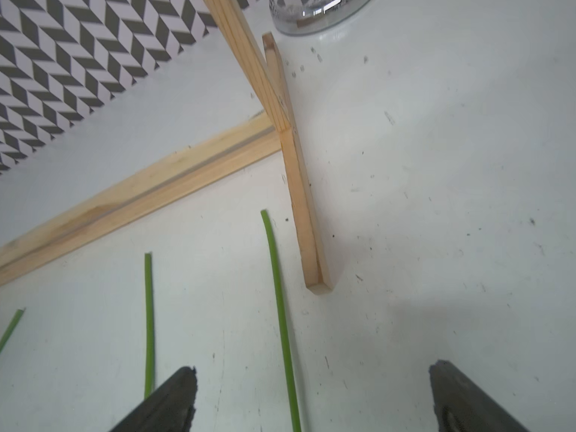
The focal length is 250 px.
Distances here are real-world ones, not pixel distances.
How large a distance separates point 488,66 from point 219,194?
23.7cm

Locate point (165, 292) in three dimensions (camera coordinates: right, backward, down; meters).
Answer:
(-0.104, -0.216, 0.062)

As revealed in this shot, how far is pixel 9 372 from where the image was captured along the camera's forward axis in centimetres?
24.8

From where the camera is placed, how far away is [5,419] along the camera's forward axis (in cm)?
22.4

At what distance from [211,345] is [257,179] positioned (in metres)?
0.13

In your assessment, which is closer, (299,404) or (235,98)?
(299,404)

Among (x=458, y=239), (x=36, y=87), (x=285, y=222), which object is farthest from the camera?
(x=36, y=87)

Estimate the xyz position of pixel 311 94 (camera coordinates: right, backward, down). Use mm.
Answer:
(24, -250, -110)

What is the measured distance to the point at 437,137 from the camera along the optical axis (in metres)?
0.18

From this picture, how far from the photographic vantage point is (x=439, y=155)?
173 mm

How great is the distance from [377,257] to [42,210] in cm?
45.0

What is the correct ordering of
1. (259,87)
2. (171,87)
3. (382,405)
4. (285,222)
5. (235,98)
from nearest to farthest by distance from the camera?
1. (382,405)
2. (259,87)
3. (285,222)
4. (235,98)
5. (171,87)

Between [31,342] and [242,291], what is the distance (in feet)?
0.80

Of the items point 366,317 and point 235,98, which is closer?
point 366,317

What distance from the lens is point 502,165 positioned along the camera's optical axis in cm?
15.4

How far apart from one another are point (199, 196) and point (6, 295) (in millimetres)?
276

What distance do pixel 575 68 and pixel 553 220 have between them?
0.11 metres

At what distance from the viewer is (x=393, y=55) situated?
23.0 cm

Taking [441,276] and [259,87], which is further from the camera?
[259,87]

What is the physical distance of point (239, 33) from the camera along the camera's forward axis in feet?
0.49

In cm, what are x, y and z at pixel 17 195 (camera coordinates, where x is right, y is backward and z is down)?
(-42.6, -41.5, -2.9)

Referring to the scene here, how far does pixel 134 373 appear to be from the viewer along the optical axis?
0.242ft

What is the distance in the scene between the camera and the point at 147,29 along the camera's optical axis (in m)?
0.40
